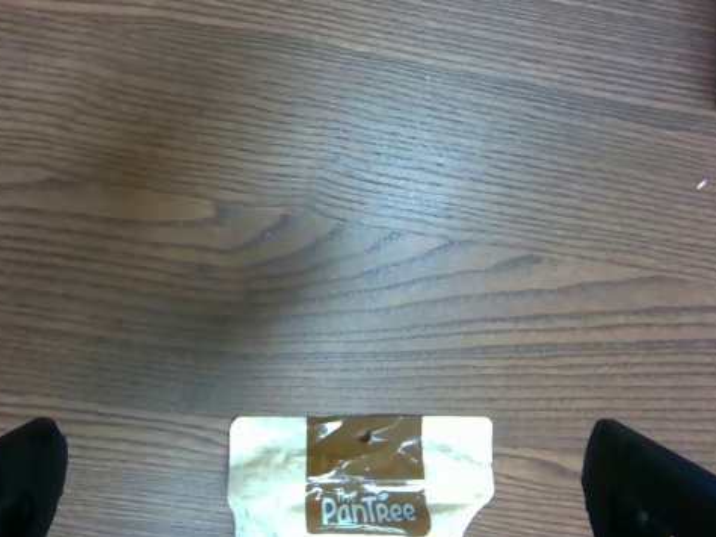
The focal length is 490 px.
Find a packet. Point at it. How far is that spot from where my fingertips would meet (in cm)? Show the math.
Where the fingertips would meet: pixel (312, 447), depth: about 9.5 cm
Packet: pixel (340, 478), depth: about 28.0 cm
Ahead = object depth - fingertip depth = 28.0 - 9.5 = 18.5 cm
Right of the fingertips: about 1.4 cm
Down from the fingertips: about 8.4 cm
Straight-line distance = sqrt(ahead^2 + right^2 + down^2) = sqrt(18.5^2 + 1.4^2 + 8.4^2) = 20.4 cm
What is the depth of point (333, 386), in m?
0.285
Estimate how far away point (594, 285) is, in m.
0.287
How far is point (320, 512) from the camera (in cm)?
27.1
